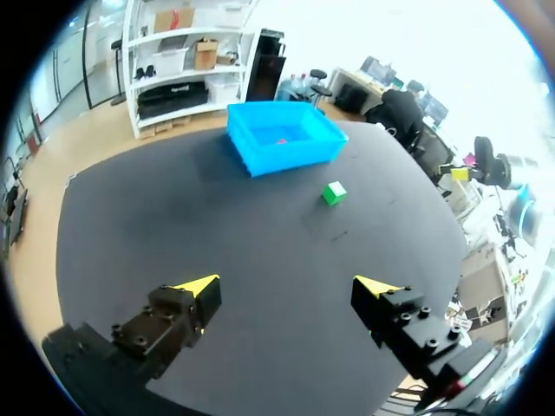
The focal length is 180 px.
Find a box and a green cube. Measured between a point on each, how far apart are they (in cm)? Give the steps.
Box: pixel (295, 155), depth: about 33.3 cm
Green cube: pixel (334, 191), depth: about 32.3 cm
Gap across the image: about 9.9 cm
Depth gap = 33.3 - 32.3 = 1.0 cm
Total distance = sqrt(gap across the image^2 + depth gap^2) = sqrt(9.9^2 + 1.0^2) = 10.0 cm
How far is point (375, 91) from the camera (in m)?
1.792
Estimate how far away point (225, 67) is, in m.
1.152
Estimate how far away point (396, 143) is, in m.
0.682
